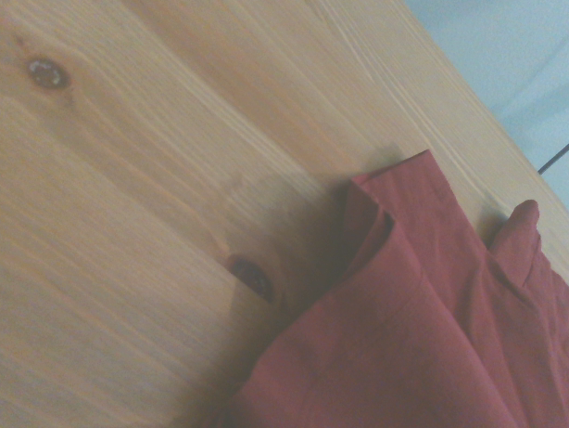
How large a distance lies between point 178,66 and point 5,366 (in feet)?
0.346

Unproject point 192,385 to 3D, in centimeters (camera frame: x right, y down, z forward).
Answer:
(-2.4, 4.5, 14.8)

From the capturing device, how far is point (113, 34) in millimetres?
169

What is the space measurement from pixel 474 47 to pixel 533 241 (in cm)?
37.1

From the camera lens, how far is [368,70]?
0.883 feet

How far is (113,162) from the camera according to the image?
15.4 centimetres

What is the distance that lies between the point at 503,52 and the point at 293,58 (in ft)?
1.504

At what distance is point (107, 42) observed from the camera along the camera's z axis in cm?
16.6

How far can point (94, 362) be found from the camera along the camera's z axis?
0.132m

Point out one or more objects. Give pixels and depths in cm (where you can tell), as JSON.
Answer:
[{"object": "shorts", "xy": [416, 340]}, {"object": "dark knot", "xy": [253, 278], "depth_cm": 17.5}]

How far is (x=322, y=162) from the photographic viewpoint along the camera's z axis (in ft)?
0.721

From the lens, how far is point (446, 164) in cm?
29.3

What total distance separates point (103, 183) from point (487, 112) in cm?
28.0

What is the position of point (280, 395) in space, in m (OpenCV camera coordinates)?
(-0.001, 0.050, 0.155)

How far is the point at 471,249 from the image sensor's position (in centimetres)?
24.4

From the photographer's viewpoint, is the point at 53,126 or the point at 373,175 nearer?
the point at 53,126

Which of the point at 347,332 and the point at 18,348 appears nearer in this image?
the point at 18,348

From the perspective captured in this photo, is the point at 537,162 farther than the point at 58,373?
Yes
